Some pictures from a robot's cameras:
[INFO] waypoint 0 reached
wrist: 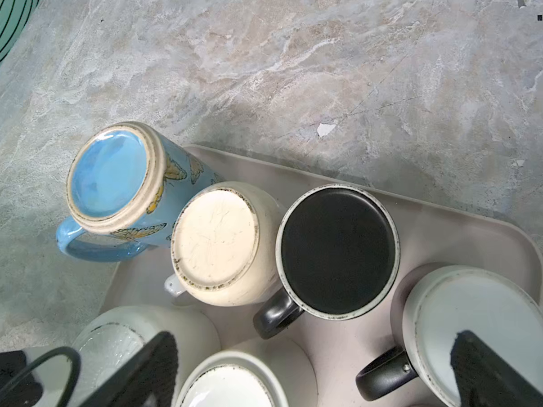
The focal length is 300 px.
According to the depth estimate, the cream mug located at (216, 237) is 9.0 in from the camera.
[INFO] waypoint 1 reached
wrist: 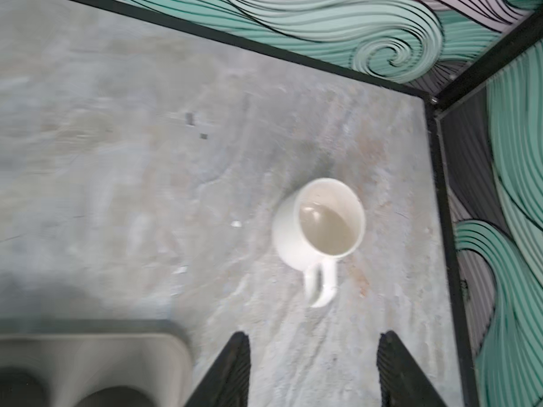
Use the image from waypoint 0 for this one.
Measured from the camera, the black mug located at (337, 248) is 7.5 in away.
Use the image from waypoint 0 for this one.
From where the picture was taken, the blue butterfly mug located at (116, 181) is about 9.5 in away.
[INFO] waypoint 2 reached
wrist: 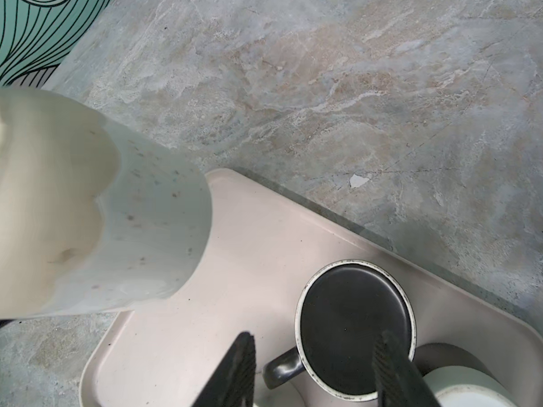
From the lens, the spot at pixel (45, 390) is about 15.2 in away.
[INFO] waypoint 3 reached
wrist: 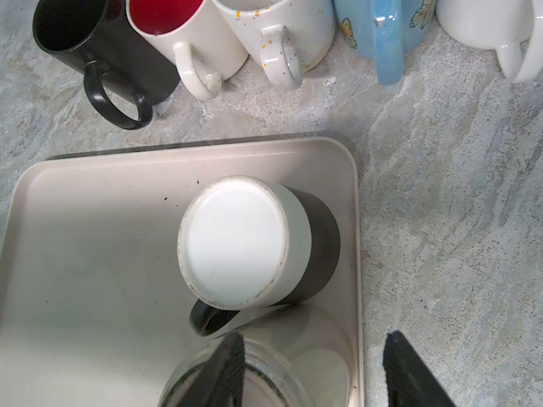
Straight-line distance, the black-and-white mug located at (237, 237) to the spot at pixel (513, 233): 7.9 in.
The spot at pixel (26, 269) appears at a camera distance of 14.5 in.
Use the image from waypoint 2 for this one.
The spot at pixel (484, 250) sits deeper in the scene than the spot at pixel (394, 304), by 2.8 in.
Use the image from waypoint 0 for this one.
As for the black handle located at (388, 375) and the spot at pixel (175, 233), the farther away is the spot at pixel (175, 233).
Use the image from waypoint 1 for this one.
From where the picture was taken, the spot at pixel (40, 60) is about 15.1 in away.
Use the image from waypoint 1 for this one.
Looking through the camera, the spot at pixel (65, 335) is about 12.3 in away.
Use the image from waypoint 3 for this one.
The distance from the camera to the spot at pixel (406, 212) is 9.3 in.
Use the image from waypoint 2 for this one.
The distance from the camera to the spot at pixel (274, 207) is 13.7 in.
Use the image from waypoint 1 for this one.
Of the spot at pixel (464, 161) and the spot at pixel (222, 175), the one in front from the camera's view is the spot at pixel (222, 175).
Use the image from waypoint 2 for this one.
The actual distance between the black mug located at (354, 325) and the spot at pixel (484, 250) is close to 6.4 in.
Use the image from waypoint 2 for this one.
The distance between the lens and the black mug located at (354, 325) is 8.0 in.
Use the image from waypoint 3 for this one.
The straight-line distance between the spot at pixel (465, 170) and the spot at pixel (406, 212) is 2.2 in.
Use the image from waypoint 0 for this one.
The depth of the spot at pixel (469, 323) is 6.0 in.
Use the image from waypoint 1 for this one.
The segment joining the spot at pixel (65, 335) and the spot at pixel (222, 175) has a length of 8.2 in.
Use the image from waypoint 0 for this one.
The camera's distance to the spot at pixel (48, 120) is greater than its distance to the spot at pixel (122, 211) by 9.3 in.
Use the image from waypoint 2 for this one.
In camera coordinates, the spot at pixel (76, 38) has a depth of 23.9 in.
